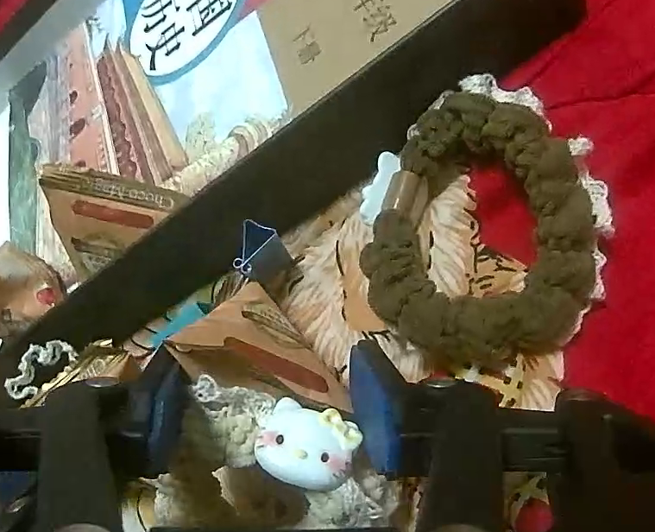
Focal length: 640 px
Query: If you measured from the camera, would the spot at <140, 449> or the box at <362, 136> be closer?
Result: the spot at <140, 449>
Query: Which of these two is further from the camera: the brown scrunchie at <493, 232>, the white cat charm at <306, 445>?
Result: the brown scrunchie
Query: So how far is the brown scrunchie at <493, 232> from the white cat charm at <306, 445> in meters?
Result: 0.089 m
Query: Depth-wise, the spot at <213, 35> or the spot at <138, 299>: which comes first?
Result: the spot at <138, 299>
